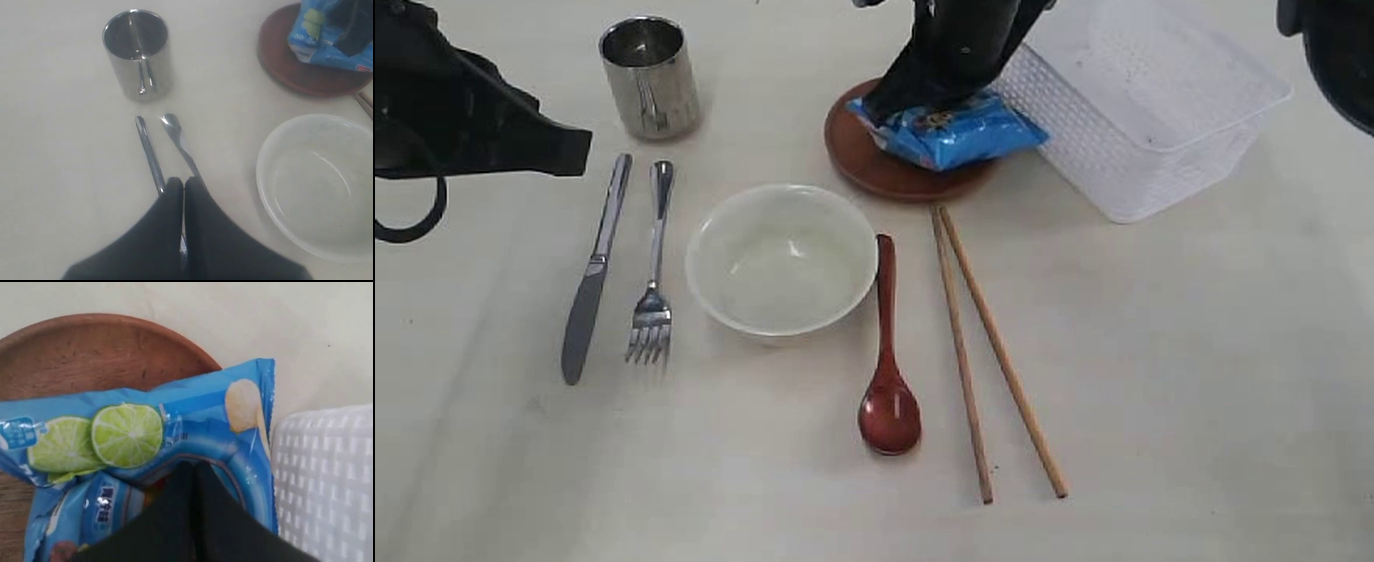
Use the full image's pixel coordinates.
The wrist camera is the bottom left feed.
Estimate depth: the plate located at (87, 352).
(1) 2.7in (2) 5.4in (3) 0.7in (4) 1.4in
2
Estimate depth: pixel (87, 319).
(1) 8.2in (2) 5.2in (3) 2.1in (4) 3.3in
2
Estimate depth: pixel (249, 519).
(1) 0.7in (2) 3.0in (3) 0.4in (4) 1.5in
2
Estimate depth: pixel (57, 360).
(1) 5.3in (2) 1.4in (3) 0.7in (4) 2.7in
1
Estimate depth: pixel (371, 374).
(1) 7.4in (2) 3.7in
1
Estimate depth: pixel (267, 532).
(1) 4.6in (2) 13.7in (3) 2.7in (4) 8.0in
3
